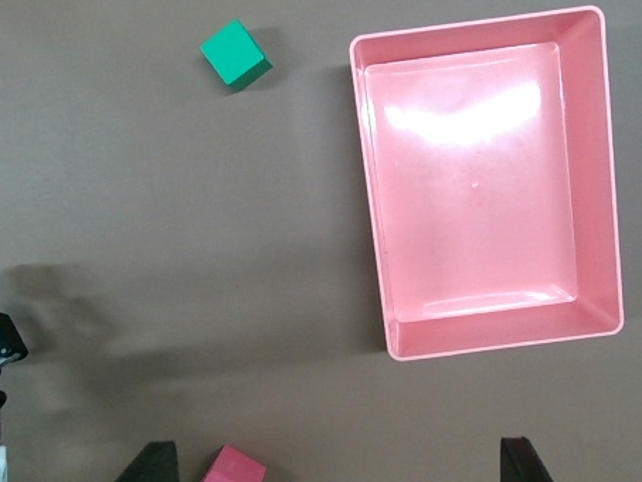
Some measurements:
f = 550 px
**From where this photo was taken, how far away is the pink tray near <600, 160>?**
around 529 mm

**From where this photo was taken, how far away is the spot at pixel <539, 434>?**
around 652 mm

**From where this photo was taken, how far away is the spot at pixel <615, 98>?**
around 587 mm

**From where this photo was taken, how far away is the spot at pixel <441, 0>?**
around 594 mm

